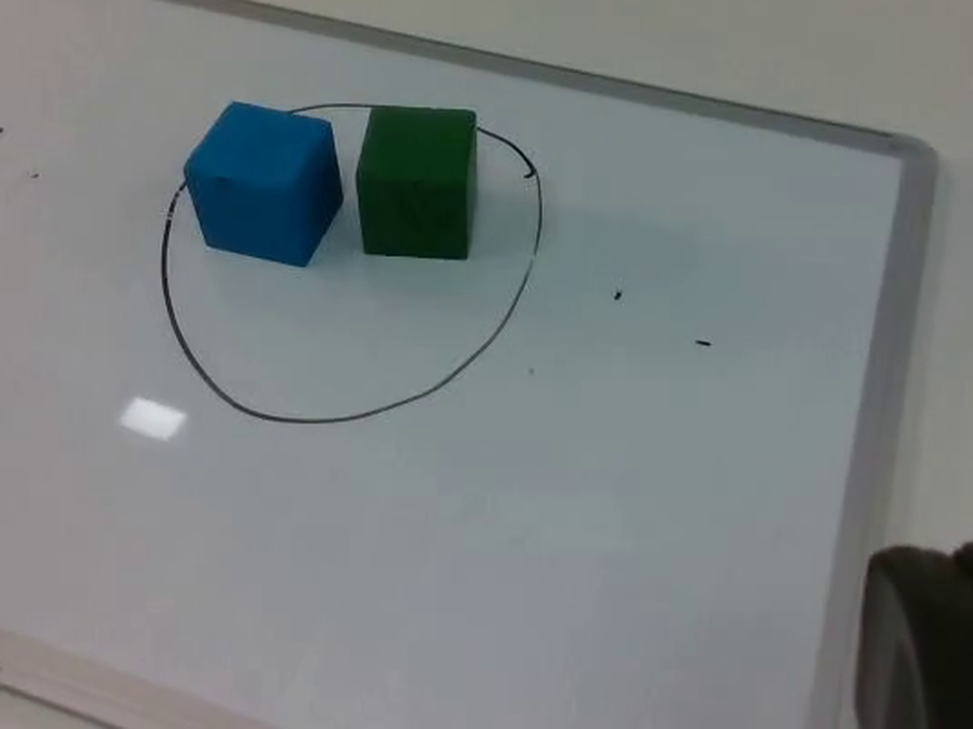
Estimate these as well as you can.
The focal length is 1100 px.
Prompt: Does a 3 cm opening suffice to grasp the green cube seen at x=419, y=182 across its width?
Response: no

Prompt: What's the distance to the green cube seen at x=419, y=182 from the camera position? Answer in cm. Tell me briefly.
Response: About 47.4 cm from the camera.

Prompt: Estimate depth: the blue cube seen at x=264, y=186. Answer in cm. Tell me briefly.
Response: 47.5 cm.

